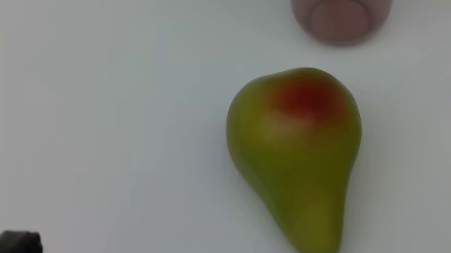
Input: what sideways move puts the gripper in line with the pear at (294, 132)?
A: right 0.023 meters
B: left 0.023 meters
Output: A
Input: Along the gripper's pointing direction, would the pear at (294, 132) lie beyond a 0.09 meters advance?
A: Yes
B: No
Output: A
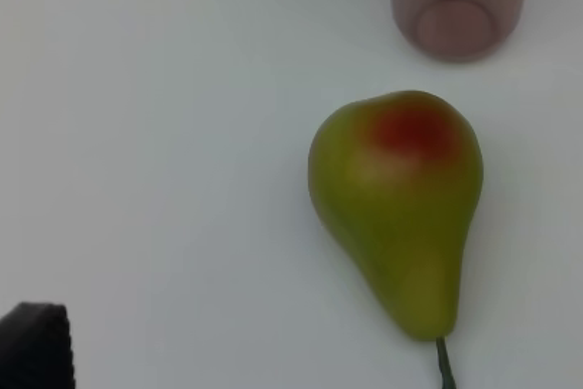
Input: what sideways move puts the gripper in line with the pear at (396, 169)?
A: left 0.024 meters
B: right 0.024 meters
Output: B
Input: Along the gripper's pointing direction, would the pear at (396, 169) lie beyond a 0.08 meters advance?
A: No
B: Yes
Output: B
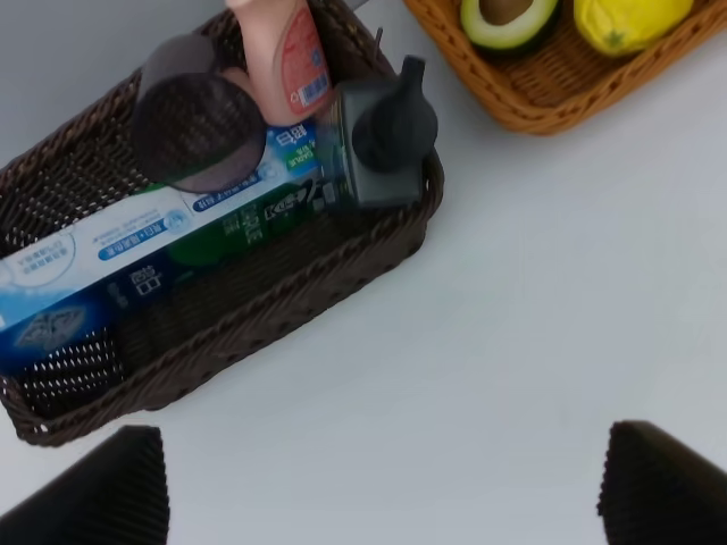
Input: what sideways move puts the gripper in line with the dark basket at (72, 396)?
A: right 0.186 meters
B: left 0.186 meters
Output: B
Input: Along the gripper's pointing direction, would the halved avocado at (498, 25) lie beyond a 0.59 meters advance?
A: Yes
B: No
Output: B
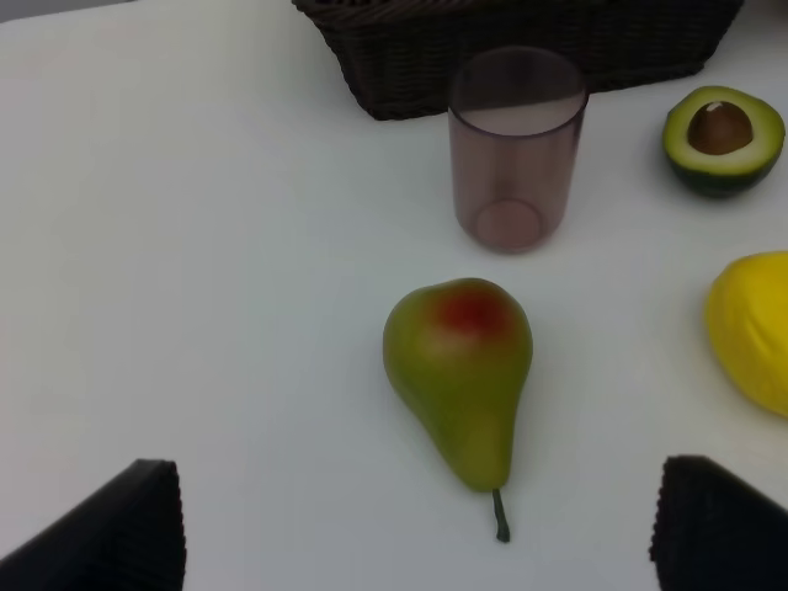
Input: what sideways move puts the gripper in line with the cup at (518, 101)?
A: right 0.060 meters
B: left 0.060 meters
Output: A
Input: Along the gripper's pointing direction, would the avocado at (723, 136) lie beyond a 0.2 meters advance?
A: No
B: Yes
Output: B
